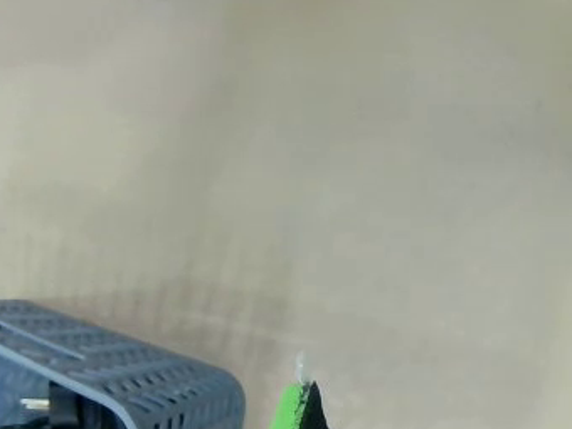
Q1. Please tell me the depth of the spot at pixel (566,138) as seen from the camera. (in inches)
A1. 11.9

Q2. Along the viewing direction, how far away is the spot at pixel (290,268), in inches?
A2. 13.8

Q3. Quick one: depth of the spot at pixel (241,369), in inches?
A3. 14.0

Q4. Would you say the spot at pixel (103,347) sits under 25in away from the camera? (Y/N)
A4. Y

